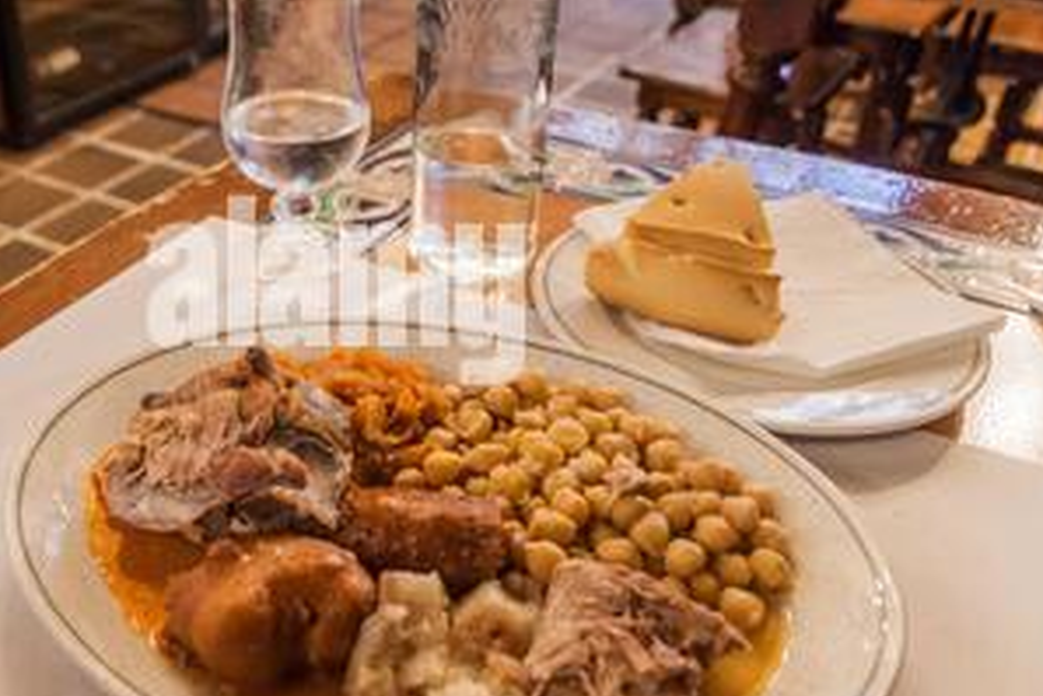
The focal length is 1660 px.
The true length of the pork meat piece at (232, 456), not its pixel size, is 8.9 centimetres.
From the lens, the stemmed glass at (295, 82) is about 75.2 centimetres away.
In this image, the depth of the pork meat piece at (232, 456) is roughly 55.6 centimetres.
